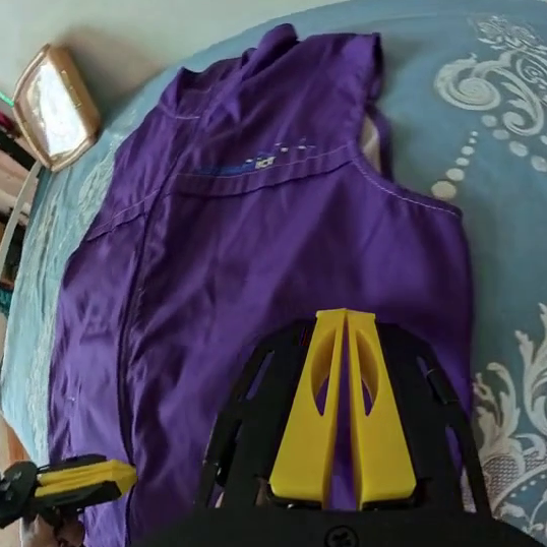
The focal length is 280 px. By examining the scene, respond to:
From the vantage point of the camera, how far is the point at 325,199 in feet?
0.698

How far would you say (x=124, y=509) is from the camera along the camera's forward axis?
0.220 metres

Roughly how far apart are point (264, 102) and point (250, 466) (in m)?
0.343

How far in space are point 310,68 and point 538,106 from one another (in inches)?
9.77

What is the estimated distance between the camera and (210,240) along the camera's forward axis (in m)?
0.274

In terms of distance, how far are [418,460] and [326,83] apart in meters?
0.346

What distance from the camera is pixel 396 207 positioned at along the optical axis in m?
0.182

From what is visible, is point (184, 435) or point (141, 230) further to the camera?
point (141, 230)

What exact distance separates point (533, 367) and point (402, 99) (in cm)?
25.9

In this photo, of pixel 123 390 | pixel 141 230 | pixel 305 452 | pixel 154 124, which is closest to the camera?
pixel 305 452

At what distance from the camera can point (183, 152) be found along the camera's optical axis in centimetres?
33.0

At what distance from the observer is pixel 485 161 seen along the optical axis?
0.566ft

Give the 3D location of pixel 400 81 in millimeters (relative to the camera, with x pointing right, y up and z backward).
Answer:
(116, 204, -243)

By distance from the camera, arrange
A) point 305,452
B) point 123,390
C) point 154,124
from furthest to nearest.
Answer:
point 154,124 > point 123,390 > point 305,452

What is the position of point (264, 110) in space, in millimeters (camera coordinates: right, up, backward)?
(-18, 183, -302)

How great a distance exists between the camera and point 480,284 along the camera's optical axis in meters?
0.148

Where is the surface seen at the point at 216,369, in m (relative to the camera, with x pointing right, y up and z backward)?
(-0.047, -0.072, -0.213)

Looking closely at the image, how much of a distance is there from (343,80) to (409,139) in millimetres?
120

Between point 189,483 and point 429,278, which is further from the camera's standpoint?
point 189,483

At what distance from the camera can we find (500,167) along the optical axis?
16.5cm

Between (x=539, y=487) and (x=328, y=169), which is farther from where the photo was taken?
(x=328, y=169)

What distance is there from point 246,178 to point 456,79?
23.3 cm

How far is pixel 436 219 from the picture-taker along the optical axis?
16.4cm
